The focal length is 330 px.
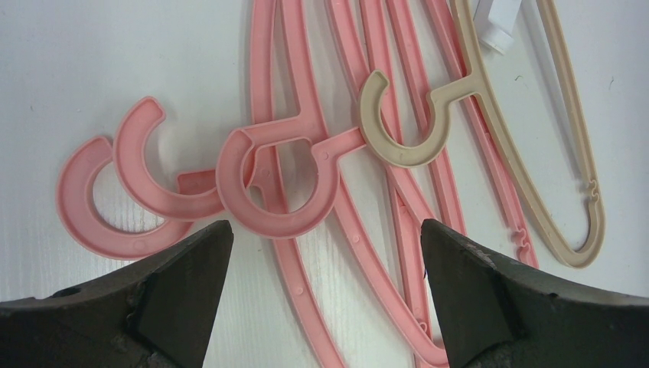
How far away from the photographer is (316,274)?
23.8cm

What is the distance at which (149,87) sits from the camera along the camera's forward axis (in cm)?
20.8

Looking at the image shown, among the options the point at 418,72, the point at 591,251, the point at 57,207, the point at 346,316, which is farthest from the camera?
the point at 591,251

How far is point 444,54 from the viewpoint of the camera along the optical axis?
11.22 inches

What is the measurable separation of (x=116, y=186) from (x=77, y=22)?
3.97 inches

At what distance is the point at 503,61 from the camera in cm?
30.8

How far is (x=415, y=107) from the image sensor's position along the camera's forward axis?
269mm

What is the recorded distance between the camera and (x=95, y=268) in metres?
0.193

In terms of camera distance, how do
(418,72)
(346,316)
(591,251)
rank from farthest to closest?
(591,251), (418,72), (346,316)

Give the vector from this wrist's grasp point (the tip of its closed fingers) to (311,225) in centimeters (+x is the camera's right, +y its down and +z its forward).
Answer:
(-0.9, 0.7, 6.3)

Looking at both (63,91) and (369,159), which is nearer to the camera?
(63,91)

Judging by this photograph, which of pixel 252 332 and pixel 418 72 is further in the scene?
pixel 418 72

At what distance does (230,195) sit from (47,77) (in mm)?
125

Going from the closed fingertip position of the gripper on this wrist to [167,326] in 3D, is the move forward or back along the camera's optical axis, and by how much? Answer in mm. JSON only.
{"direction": "back", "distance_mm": 59}

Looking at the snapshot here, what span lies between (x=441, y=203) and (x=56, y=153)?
0.870ft

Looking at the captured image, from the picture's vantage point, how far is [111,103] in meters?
0.200

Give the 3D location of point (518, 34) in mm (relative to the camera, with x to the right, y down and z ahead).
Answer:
(182, -145, 316)

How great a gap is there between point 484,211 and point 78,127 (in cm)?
30.7

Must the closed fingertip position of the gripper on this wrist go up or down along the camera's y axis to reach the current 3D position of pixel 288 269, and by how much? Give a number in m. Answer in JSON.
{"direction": "down", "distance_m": 0.039}

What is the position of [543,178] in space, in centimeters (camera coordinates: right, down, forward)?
(20.7, -0.7, 31.8)

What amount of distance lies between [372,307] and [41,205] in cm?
22.2

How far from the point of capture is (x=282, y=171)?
0.765ft

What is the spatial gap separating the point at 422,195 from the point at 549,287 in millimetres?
186

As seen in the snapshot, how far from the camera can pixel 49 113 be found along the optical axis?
0.623 ft

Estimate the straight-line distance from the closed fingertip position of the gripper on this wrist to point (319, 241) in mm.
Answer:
93

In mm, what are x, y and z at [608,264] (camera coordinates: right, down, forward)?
(294, 83, 345)

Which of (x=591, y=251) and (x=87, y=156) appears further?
(x=591, y=251)
